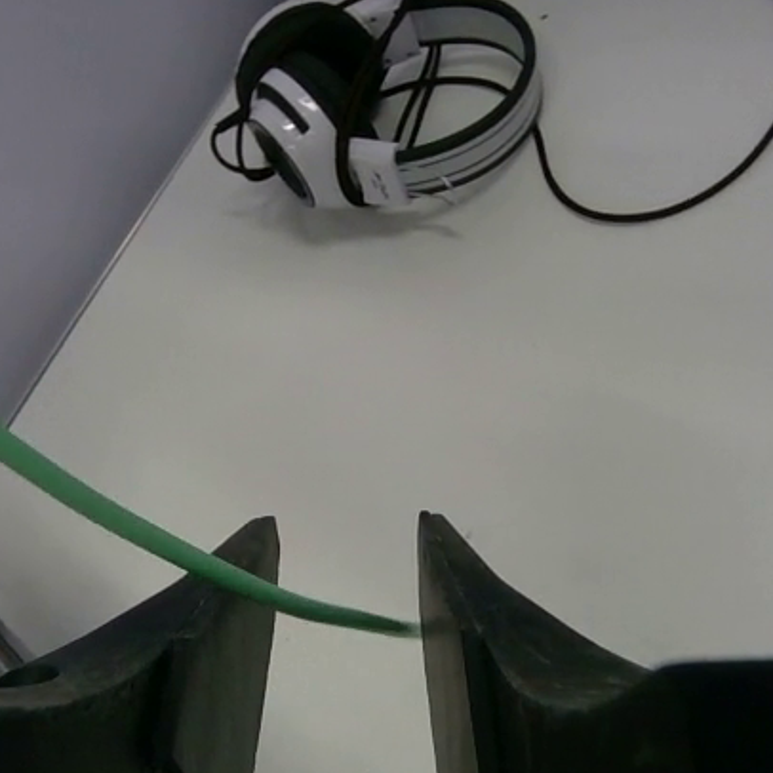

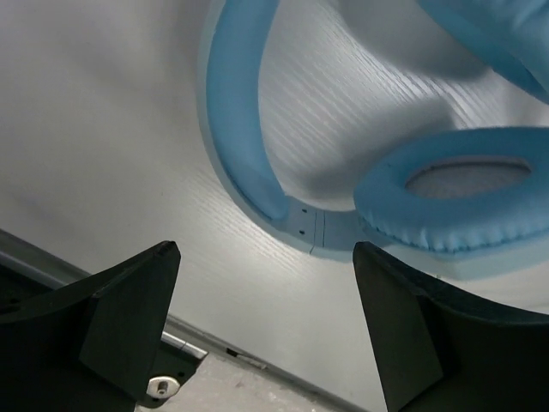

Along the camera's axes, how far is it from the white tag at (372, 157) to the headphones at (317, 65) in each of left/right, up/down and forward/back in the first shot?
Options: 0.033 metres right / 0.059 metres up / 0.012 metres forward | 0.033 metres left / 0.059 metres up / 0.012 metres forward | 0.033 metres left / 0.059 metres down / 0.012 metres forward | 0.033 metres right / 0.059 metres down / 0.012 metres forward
0.033 metres left / 0.059 metres up / 0.012 metres forward
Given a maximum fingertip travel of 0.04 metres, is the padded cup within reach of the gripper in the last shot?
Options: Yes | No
No
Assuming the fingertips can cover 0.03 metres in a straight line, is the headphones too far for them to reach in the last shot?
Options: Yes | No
Yes
